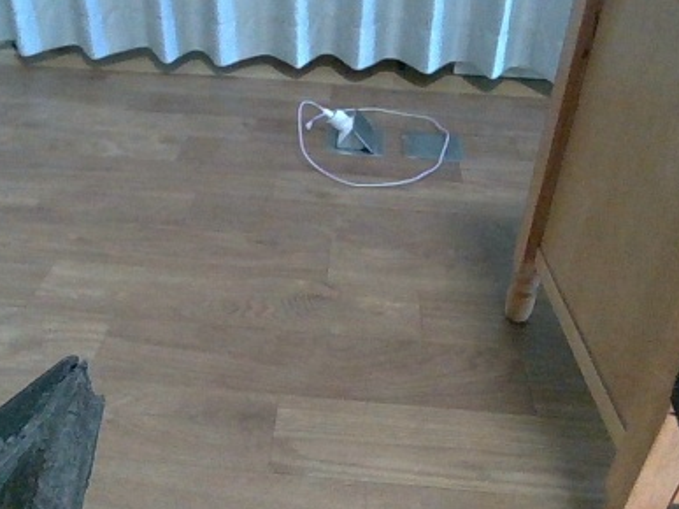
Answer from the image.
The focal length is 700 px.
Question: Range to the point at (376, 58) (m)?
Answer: 1.82 meters

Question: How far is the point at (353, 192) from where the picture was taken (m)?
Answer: 1.32 meters

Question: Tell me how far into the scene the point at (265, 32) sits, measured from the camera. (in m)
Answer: 1.79 meters

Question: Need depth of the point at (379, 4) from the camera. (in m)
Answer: 1.73 meters

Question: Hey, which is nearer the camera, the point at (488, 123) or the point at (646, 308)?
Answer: the point at (646, 308)

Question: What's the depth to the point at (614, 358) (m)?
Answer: 0.68 meters

